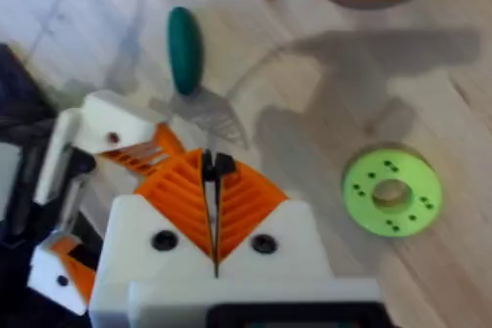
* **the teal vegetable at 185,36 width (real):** 3.4 cm
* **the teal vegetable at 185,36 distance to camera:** 36.7 cm
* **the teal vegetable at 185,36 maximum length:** 9.0 cm
